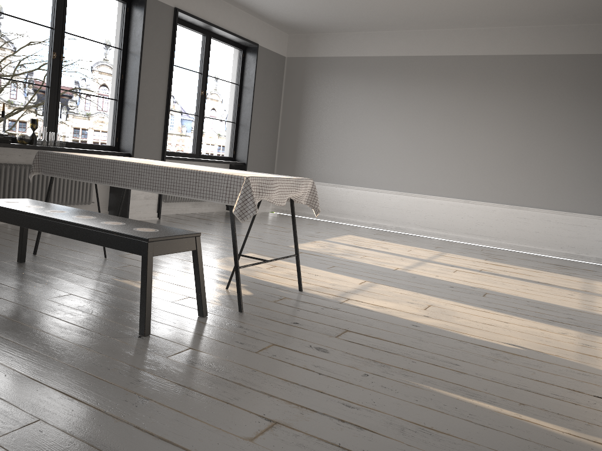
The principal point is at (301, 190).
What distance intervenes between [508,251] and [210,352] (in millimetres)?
5455

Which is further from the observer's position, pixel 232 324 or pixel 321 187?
pixel 321 187

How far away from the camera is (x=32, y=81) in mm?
37351

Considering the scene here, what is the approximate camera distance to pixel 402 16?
7050 mm

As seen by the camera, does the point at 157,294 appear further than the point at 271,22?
No

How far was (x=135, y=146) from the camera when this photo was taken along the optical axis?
610cm

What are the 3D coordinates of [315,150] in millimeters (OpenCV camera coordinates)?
(235, -643, 8480)

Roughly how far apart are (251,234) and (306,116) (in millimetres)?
3115

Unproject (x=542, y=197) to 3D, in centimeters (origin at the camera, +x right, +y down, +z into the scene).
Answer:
(318, 10, 686)

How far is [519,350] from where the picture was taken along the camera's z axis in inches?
111

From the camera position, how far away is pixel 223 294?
333 cm

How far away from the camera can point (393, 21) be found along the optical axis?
734 cm

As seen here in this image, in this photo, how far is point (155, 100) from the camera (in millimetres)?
6290

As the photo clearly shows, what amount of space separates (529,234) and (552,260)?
598 mm

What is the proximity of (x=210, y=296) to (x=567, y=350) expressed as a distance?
209cm

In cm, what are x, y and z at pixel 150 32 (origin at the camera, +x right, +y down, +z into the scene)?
(-177, -185, 609)

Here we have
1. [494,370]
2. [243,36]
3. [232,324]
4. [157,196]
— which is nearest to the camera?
[494,370]

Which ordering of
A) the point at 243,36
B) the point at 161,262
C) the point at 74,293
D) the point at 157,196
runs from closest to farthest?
the point at 74,293
the point at 161,262
the point at 157,196
the point at 243,36

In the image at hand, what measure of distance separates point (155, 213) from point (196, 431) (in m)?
5.06

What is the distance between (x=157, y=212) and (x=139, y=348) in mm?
4359

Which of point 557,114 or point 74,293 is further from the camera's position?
point 557,114

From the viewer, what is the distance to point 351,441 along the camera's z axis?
170 cm

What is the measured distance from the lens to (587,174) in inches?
260
